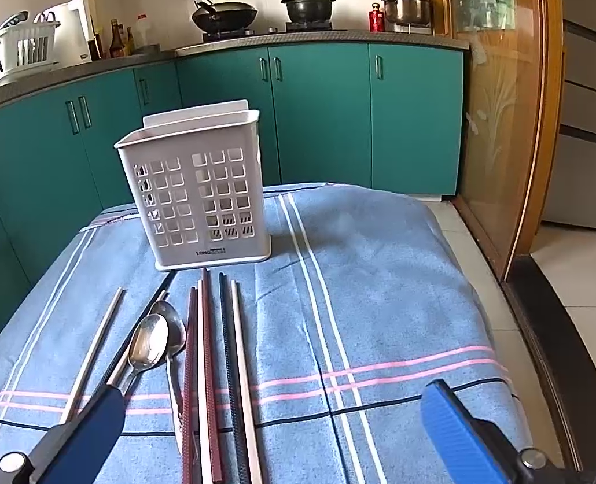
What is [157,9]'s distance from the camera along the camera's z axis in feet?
5.500

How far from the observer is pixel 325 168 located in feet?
5.407

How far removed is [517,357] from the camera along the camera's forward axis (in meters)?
0.850

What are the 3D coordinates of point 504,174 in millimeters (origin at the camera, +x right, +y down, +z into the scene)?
(735, -260, 1105)

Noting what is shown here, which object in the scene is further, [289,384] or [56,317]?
[56,317]

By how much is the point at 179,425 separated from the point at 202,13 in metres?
1.759

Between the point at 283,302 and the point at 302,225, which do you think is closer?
the point at 283,302

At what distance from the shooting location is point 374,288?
34.7cm

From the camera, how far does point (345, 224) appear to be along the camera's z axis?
450 mm

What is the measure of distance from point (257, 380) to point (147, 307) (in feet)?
0.494

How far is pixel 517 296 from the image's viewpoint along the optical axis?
1037 mm

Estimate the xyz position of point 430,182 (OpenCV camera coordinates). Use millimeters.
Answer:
(639, -298, 1622)

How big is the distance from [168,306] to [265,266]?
119 millimetres

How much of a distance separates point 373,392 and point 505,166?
1161 mm

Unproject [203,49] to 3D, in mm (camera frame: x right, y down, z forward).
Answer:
(-392, -860, 1366)

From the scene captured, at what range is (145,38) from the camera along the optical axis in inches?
57.60

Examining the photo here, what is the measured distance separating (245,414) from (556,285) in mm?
1338

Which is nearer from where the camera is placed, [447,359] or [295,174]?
[447,359]

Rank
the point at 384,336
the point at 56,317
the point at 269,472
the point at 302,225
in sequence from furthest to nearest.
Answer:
the point at 302,225 → the point at 56,317 → the point at 384,336 → the point at 269,472

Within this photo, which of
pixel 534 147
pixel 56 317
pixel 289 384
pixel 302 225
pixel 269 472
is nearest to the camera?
pixel 269 472

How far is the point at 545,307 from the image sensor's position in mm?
980

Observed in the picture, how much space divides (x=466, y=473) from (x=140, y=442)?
0.227m

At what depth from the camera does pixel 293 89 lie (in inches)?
57.55
